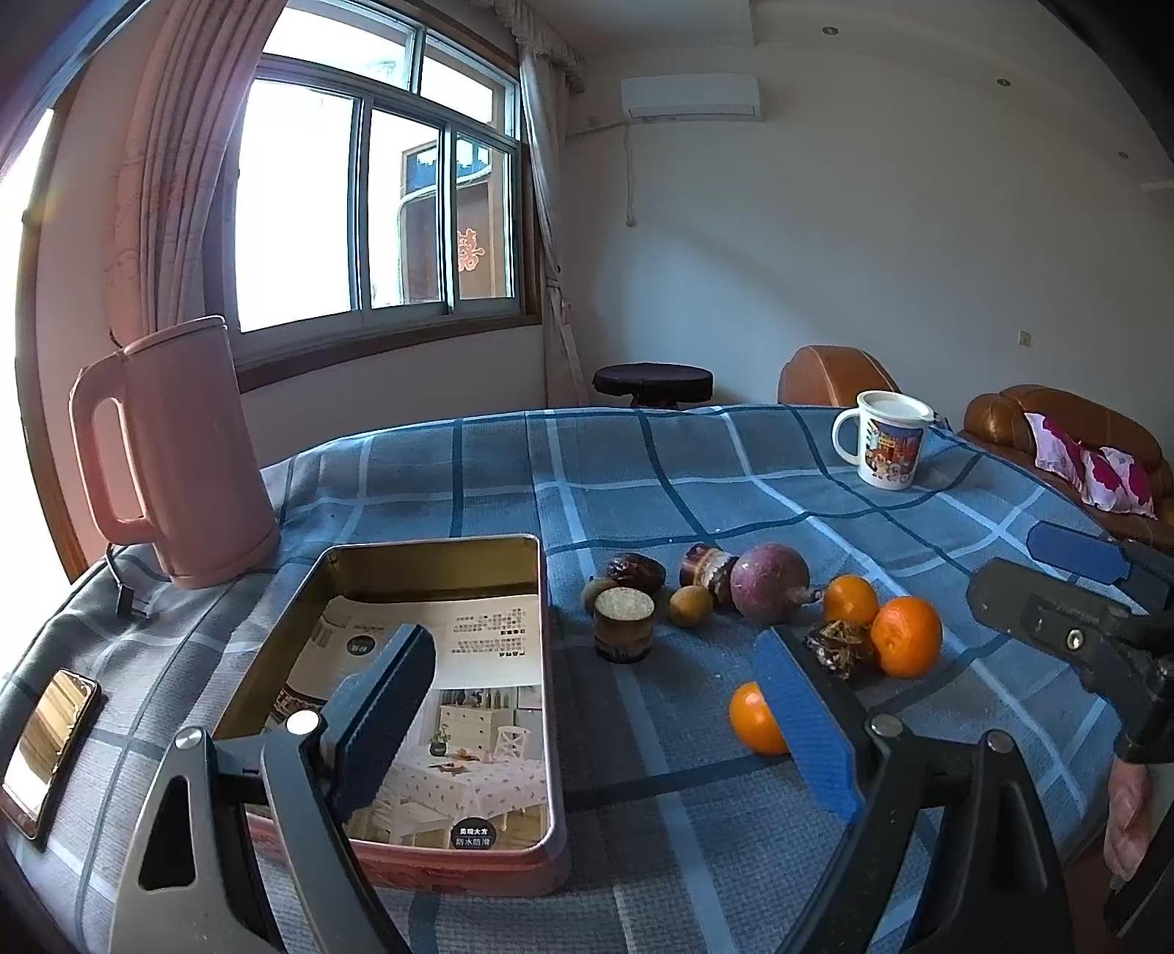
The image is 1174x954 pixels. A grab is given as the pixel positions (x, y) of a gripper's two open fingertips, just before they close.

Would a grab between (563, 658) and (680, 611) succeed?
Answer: No

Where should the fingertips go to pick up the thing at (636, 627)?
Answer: [[578, 630], [671, 632]]

